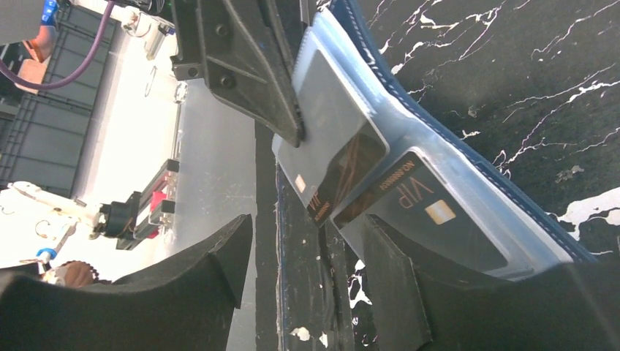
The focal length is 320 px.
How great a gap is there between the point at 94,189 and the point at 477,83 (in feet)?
7.414

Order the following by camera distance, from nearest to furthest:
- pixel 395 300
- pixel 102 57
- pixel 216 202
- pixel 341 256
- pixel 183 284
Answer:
pixel 183 284 < pixel 395 300 < pixel 341 256 < pixel 216 202 < pixel 102 57

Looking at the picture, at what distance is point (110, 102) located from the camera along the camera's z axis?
2.205 meters

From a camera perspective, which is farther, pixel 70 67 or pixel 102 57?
pixel 102 57

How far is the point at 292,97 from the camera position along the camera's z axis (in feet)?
0.508

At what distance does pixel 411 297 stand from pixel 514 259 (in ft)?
0.175

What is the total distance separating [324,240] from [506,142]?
0.183 metres

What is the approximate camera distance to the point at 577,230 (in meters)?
0.163

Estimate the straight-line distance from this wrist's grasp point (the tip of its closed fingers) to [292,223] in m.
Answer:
0.220

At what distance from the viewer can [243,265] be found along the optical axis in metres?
0.128

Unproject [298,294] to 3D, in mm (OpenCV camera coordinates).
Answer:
(-12, 120, 330)

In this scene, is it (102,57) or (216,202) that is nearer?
(216,202)

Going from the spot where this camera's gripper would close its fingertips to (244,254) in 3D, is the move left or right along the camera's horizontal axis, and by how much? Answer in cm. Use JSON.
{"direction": "left", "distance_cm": 2.5}

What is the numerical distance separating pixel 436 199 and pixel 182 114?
0.885 metres

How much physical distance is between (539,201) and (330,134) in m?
0.132

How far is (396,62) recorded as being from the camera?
11.36 inches

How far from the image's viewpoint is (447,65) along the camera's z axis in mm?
246

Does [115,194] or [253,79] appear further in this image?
[115,194]

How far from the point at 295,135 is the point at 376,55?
2.14 inches

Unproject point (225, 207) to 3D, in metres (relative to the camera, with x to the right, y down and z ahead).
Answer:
(-0.138, 0.046, 0.514)

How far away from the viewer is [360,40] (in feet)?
0.409

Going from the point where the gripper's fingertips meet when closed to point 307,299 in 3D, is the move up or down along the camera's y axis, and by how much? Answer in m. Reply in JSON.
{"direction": "down", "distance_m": 0.102}

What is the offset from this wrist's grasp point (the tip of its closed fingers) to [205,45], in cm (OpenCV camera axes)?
(-5.8, -9.4, 2.9)

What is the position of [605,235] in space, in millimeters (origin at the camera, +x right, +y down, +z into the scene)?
(145, 28, 154)

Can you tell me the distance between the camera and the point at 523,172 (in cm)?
18.8

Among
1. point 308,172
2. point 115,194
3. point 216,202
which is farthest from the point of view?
point 115,194

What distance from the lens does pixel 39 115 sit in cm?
191.3
